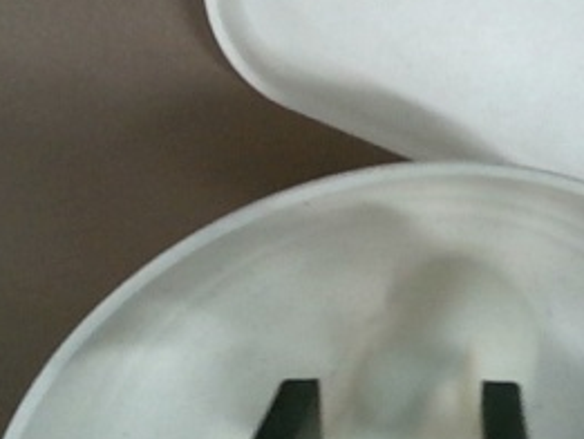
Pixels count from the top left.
point (410, 144) z distance from camera	24.0 centimeters
point (473, 287)–point (267, 426) distance	7.9 centimeters
plate (x, y)	(175, 330)
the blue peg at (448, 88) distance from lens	blue peg not visible
